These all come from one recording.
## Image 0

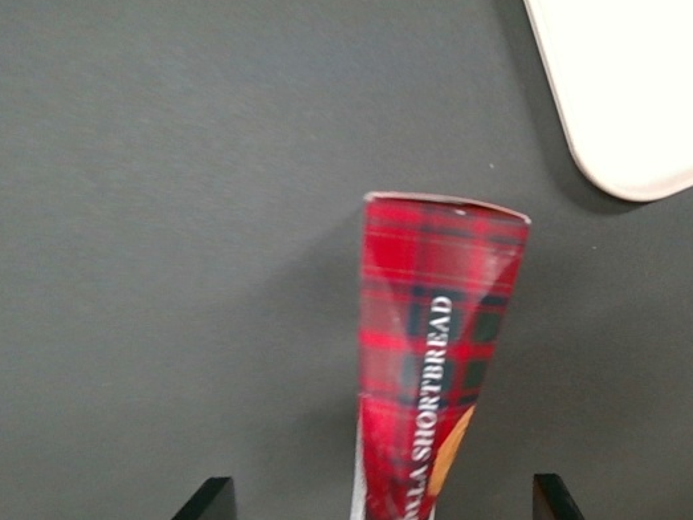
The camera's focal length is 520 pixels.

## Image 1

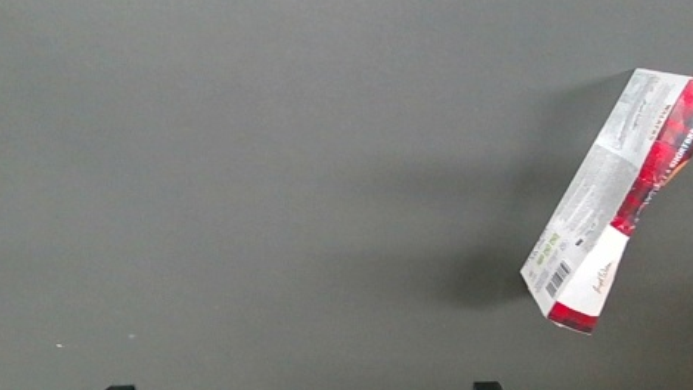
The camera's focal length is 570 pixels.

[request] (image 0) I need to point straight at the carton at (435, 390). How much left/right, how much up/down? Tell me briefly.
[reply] That's 1.6 cm to the right and 4.1 cm up.
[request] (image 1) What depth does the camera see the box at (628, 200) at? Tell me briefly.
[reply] Depth: 42.8 cm.
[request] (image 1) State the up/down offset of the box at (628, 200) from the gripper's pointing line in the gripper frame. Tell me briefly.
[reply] Around 1.2 cm up, I think.
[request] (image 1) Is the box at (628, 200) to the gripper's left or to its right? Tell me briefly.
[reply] It's right for the box at (628, 200).
